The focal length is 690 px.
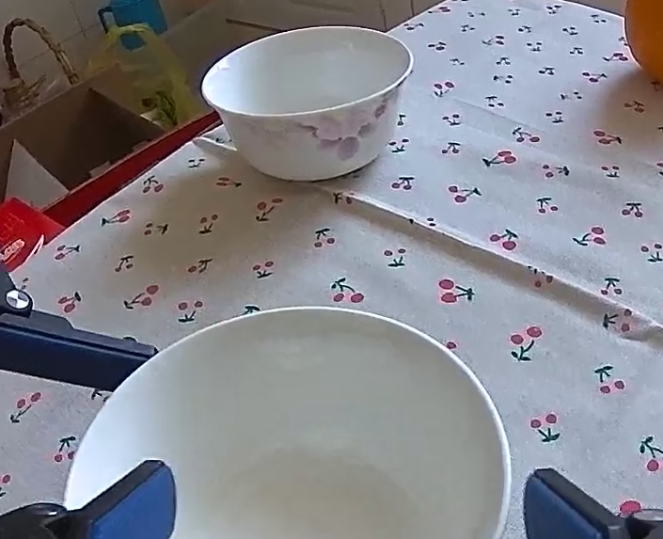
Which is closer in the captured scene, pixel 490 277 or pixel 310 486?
pixel 310 486

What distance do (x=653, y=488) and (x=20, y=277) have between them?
323 mm

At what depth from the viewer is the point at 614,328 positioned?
269mm

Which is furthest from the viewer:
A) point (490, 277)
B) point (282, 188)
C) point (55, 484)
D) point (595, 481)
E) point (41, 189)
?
point (41, 189)

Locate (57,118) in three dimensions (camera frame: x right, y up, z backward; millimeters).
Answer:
(-442, 247, -1058)

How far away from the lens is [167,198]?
38.6 cm

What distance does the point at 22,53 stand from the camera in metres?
1.570

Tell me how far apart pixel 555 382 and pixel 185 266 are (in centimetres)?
18.5

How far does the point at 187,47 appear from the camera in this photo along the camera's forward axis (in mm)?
1686

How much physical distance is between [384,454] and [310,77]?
285 mm

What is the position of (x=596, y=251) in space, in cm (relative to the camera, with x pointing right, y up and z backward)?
(12.1, 0.9, -30.5)

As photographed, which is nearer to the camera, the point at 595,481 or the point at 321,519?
the point at 321,519

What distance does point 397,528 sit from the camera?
0.514ft

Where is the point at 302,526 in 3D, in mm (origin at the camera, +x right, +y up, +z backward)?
(-7, -63, -165)

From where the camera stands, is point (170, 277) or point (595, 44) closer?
point (170, 277)

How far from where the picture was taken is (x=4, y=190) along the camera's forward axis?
3.444 ft

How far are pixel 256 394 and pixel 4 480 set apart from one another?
0.495 feet

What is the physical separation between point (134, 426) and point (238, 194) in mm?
222

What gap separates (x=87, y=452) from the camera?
0.159 m

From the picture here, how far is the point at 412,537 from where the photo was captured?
0.502 ft

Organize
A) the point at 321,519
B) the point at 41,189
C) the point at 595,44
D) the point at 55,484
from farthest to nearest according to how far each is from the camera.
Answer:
the point at 41,189, the point at 595,44, the point at 55,484, the point at 321,519

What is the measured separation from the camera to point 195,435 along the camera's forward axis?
17.6 centimetres

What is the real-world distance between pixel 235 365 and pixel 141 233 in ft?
0.689
